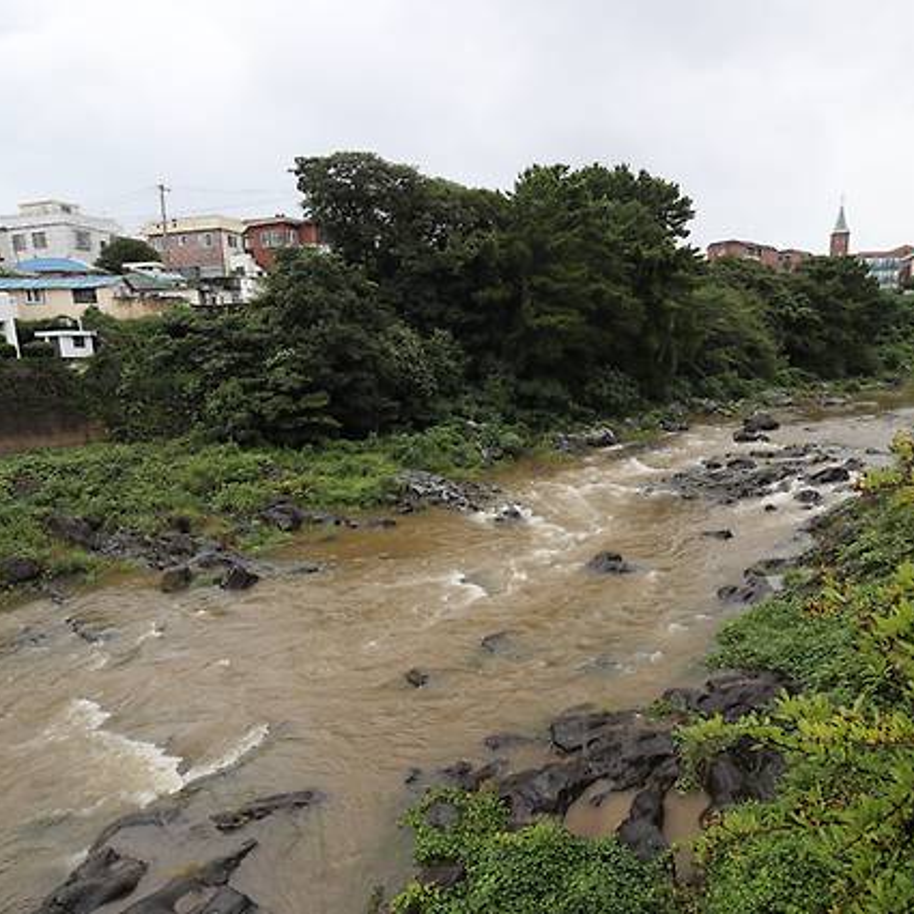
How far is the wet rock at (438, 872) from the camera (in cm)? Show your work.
Edges: (419, 873), (464, 873)
True span: about 38.0 cm
Apparent span = 464 - 419 = 45 px
Focal length: about 730 px
Distance = focal length * true span / apparent span = 730 * 38.0 / 45 = 616.4 cm
